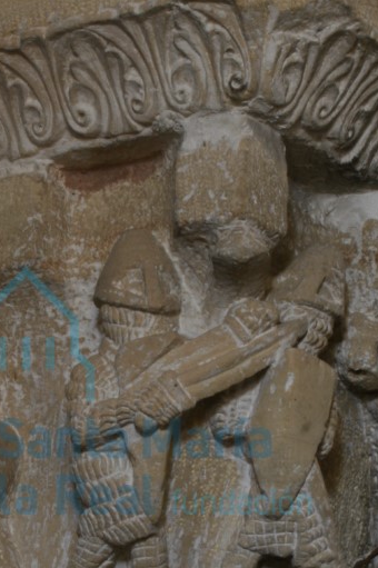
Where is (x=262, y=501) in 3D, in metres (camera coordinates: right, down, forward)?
(0.09, 0.25, 5.11)

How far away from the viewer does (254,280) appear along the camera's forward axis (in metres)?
5.22

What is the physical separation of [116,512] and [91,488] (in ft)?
0.17

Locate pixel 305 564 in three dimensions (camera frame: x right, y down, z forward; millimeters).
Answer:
(136, 327, 5113)

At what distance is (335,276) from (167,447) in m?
0.40

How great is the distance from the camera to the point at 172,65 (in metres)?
5.16

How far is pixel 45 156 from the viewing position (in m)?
5.41

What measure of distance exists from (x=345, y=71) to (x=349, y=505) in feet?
1.84

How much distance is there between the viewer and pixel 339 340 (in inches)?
214

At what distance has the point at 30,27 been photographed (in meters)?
5.25

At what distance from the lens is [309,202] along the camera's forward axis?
557 cm

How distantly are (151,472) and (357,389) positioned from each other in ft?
1.61

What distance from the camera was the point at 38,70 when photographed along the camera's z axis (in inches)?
209

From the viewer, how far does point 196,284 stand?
527cm

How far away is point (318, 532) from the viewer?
512 centimetres

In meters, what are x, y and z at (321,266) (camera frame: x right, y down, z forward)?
(0.16, -0.02, 5.36)

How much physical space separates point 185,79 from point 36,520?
0.58 meters

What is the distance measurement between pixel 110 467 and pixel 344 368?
0.45 meters
